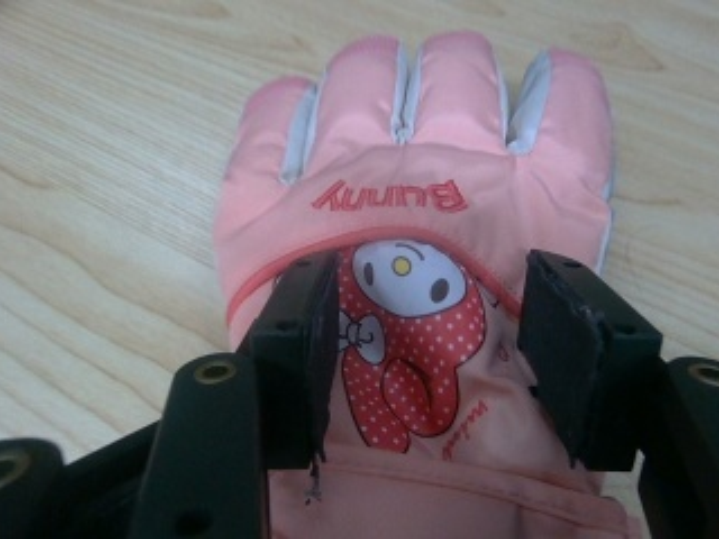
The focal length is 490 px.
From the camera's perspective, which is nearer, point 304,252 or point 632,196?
point 304,252

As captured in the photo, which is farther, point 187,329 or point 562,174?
point 187,329

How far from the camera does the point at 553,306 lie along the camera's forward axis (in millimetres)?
83

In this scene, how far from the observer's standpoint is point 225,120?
0.172m

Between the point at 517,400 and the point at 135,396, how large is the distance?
9.9 centimetres

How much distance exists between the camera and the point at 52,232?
15.2 cm

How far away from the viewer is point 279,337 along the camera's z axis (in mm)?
69

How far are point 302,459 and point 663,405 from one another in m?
0.053

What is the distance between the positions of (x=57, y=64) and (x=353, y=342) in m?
0.166

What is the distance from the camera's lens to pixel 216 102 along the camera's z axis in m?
0.175

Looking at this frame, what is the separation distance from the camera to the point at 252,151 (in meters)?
0.113

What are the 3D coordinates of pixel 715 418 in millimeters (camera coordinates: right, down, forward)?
(43, 18, 57)

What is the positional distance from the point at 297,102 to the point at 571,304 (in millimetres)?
87

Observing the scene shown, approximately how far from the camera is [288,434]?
0.074 meters

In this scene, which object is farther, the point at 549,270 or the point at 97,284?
the point at 97,284

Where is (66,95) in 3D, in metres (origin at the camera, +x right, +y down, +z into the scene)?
(-0.102, -0.061, 0.175)

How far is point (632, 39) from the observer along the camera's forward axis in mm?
195

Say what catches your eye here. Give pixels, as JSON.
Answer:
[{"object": "pink glove", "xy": [414, 144]}]
